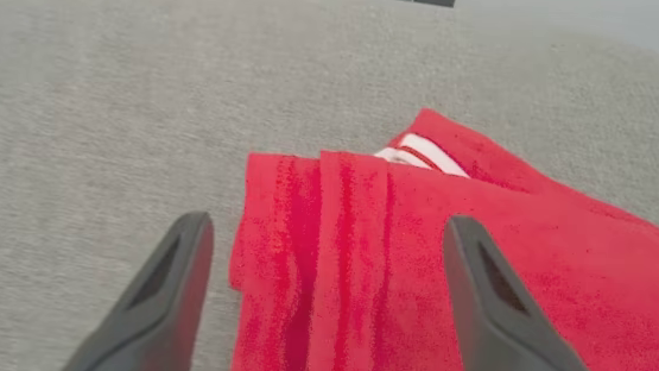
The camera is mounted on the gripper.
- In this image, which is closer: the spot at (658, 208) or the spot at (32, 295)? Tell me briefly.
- Closer: the spot at (32, 295)
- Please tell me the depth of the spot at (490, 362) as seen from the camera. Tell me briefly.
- Close to 8.7 centimetres.
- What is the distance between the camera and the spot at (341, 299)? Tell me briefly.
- Roughly 19.8 centimetres.
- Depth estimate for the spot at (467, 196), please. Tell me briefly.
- That's 22.6 centimetres.
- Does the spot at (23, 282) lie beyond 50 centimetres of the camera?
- No
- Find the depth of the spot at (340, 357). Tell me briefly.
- The camera is 18.9 centimetres from the spot at (340, 357).
